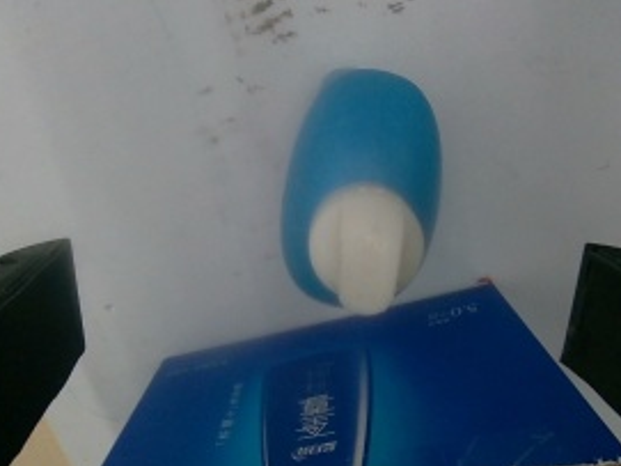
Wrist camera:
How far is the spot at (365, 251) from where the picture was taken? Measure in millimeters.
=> Approximately 137 mm.
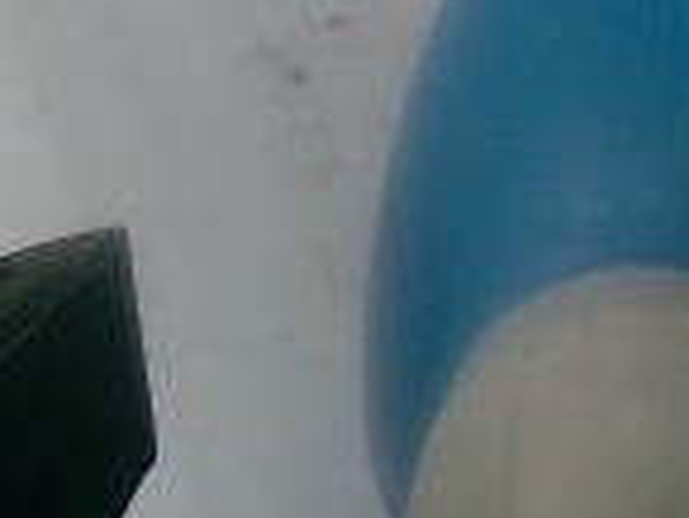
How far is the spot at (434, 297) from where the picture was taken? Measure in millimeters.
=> Approximately 72 mm.
